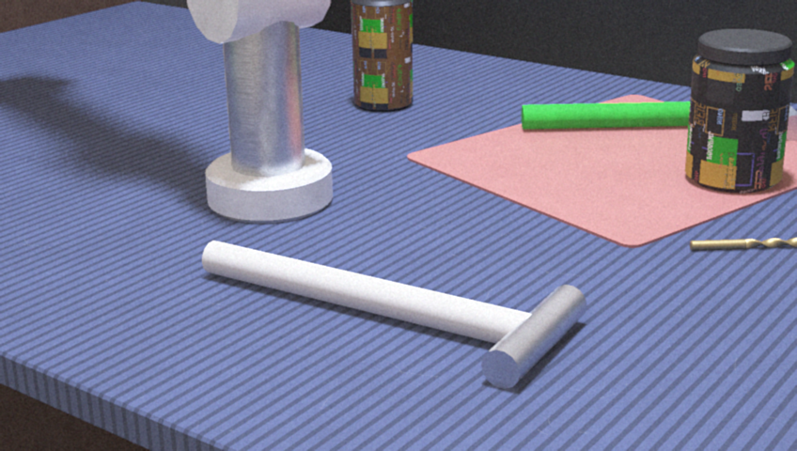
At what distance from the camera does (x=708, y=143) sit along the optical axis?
1069 millimetres

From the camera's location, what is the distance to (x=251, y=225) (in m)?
1.034

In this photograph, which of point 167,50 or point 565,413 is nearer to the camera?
point 565,413

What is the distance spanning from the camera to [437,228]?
1021mm

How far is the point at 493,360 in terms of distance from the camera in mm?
768

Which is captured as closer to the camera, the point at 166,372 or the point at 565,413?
the point at 565,413

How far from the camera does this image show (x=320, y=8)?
101.7cm

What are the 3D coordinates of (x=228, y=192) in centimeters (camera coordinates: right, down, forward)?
(-14.4, -2.8, 103.3)

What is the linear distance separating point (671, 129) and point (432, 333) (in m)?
0.512

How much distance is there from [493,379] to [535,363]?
3.1cm

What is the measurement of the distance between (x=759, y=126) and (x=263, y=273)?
0.452 metres

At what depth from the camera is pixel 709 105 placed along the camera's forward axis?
3.472 ft

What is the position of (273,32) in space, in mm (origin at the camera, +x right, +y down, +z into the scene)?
(-103, -158, 1000)

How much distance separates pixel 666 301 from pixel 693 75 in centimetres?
27.5

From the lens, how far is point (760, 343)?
82.2cm

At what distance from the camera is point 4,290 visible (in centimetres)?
92.1

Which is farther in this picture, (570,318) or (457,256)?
(457,256)
